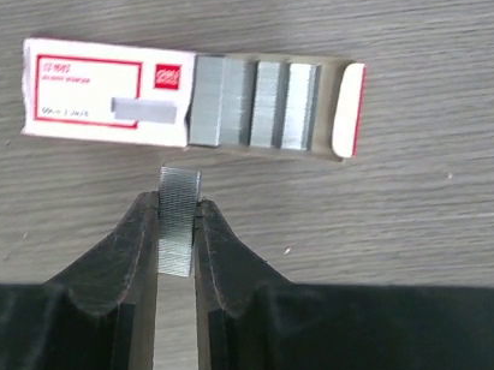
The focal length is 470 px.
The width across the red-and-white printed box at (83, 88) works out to 4 centimetres.
